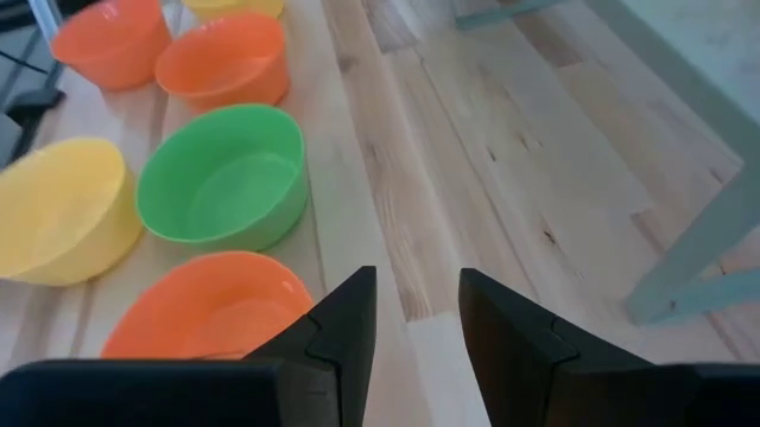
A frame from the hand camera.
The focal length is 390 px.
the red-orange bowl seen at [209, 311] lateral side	Left.
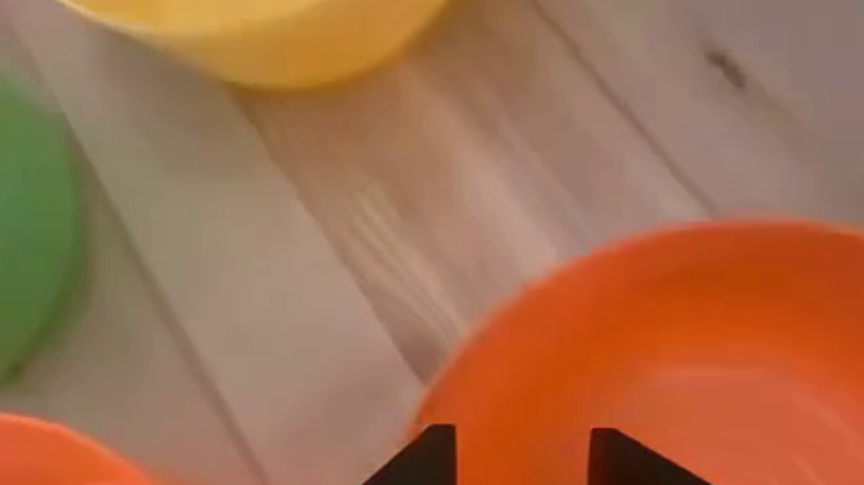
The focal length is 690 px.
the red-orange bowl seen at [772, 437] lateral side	Right.
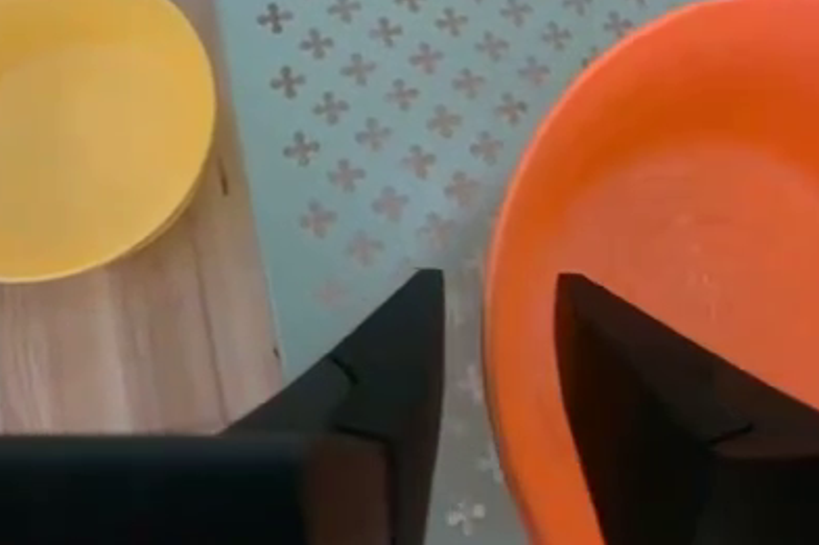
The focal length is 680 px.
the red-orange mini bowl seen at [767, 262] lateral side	Right.
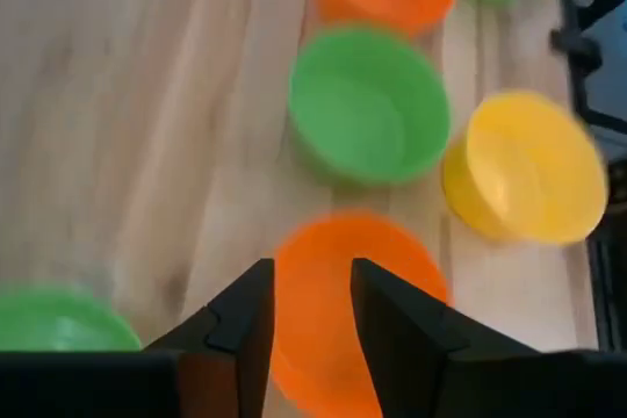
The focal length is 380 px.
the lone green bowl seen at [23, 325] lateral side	Left.
